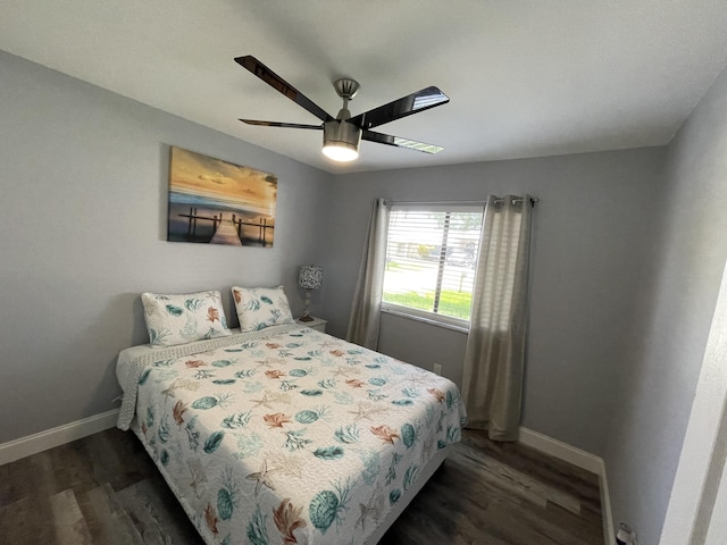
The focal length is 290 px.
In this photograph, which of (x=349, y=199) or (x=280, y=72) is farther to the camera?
(x=349, y=199)

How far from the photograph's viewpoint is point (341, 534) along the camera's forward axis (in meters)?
1.03

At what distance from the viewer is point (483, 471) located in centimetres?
203

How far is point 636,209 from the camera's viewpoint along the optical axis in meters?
1.96

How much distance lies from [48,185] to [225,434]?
1.82 m

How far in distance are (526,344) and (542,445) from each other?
2.61 ft

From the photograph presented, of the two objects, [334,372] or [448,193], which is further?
[448,193]

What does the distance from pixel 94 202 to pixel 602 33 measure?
9.10 ft

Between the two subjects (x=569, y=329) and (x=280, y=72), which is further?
(x=569, y=329)

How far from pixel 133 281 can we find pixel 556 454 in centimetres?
344

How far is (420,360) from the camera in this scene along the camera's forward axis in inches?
115

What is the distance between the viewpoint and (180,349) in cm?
207

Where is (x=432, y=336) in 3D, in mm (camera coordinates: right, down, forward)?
(678, 633, 2863)

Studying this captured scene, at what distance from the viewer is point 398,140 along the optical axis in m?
1.58

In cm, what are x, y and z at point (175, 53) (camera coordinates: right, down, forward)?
(-91, -106, 141)

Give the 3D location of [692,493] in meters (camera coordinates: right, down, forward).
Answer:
(0.49, 0.33, 0.43)

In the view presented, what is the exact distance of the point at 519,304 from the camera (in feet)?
7.68

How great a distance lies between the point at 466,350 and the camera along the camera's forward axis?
2596 millimetres

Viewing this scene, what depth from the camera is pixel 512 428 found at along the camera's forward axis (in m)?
2.37

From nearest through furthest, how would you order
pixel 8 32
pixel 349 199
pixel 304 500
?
1. pixel 304 500
2. pixel 8 32
3. pixel 349 199

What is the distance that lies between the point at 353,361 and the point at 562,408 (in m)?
1.65

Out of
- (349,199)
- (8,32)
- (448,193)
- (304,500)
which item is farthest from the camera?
(349,199)

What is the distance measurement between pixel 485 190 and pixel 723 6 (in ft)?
5.47
